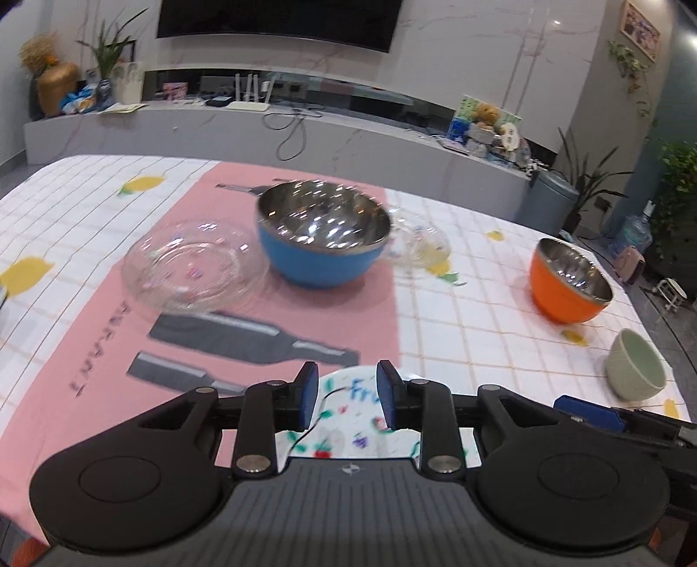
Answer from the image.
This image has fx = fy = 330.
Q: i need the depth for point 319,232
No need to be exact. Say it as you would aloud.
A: Twelve inches
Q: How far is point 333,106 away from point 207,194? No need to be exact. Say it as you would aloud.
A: Fifty-four inches
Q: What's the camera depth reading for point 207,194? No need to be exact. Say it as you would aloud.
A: Sixteen inches
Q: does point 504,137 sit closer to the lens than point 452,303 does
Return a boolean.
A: False
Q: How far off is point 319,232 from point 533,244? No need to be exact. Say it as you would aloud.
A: Seventeen inches
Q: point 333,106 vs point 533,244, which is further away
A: Point 333,106
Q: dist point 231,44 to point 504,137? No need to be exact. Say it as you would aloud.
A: Fifty-nine inches
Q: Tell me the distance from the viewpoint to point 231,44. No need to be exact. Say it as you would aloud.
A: Forty-eight inches
